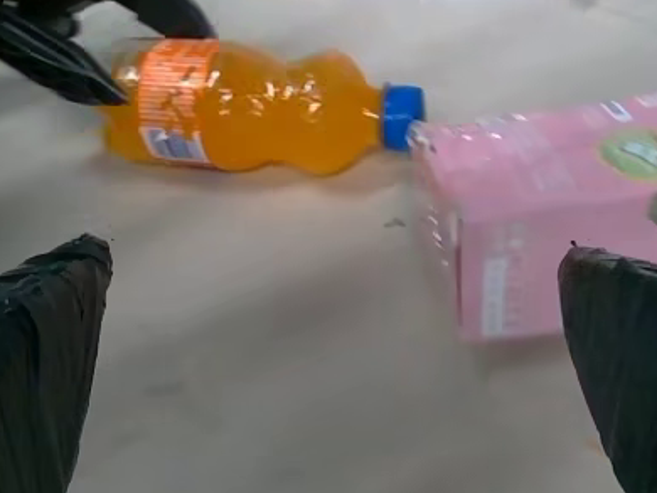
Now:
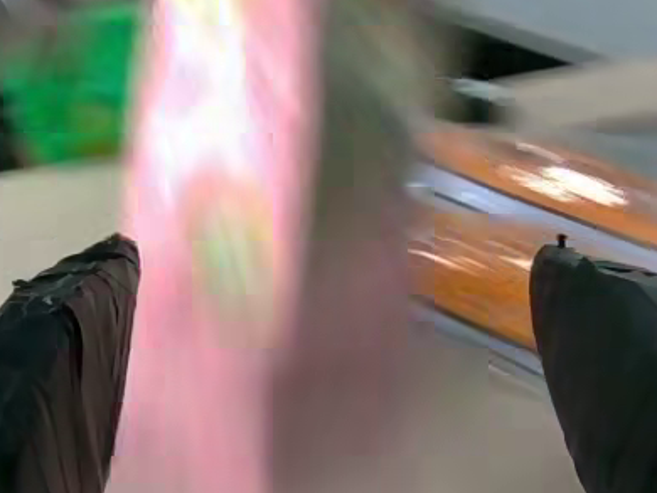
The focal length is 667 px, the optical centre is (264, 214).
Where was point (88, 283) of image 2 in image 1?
on the gripper
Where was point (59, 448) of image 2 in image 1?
on the gripper
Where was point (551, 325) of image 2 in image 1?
on the gripper
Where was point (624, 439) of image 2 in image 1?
on the gripper
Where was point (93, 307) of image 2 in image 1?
on the gripper
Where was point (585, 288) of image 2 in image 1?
on the gripper
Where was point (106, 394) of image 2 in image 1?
on the gripper
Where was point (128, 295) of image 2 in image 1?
on the gripper
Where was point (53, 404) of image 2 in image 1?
on the gripper
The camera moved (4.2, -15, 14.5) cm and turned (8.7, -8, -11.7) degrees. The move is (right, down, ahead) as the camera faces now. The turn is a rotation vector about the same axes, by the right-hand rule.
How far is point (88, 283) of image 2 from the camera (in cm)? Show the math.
Match in image 1: it moves with the camera, so can't triangulate
Depth ≈ 8.1 cm
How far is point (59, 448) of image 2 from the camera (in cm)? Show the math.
Match in image 1: it moves with the camera, so can't triangulate
Depth ≈ 6.7 cm
